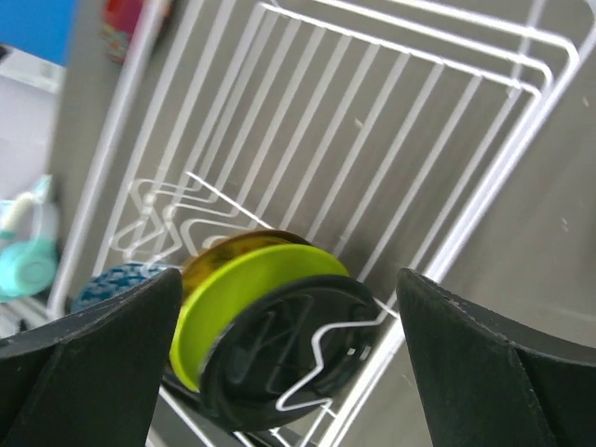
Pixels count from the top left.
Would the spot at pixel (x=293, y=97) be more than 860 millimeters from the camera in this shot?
no
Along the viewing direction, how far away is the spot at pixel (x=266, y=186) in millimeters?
around 383 millimeters
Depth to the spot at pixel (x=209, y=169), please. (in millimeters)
around 429 millimeters
